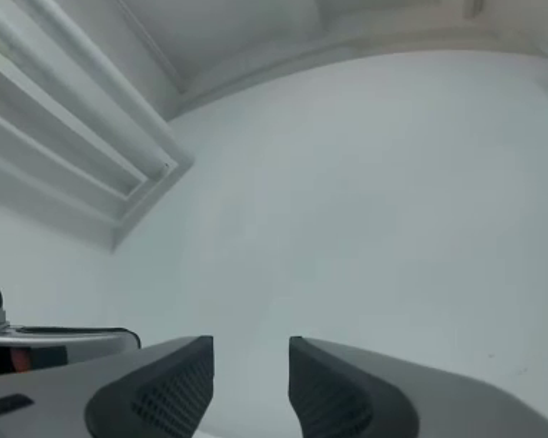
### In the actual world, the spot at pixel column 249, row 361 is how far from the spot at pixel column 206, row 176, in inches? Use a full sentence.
The distance from the spot at pixel column 249, row 361 to the spot at pixel column 206, row 176 is 30.2 inches.

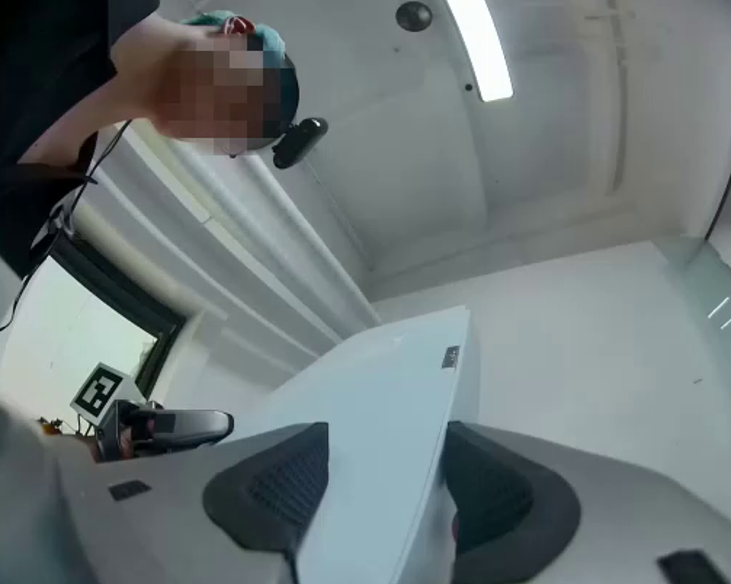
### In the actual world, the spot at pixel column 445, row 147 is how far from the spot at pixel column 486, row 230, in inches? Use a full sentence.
The distance from the spot at pixel column 445, row 147 to the spot at pixel column 486, row 230 is 32.0 inches.

